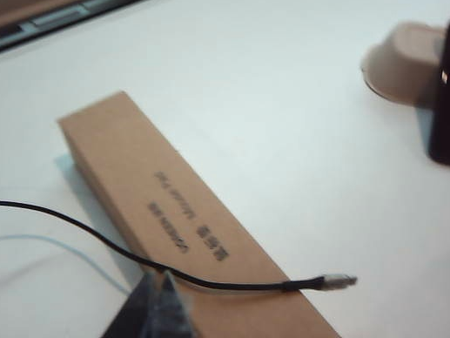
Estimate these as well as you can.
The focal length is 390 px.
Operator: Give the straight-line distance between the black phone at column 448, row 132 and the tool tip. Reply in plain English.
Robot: I'd put it at 40.4 centimetres.
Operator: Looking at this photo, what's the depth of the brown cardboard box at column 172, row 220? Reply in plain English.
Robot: I'd say 28.0 centimetres.
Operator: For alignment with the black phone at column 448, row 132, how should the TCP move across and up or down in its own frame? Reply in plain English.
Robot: In gripper coordinates, pointing the fingers straight at the black phone at column 448, row 132 calls for a shift of 26.0 centimetres to the right and 11.7 centimetres down.
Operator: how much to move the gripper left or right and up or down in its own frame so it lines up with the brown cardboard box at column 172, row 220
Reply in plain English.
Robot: Move 0.9 centimetres to the left and 11.3 centimetres down.
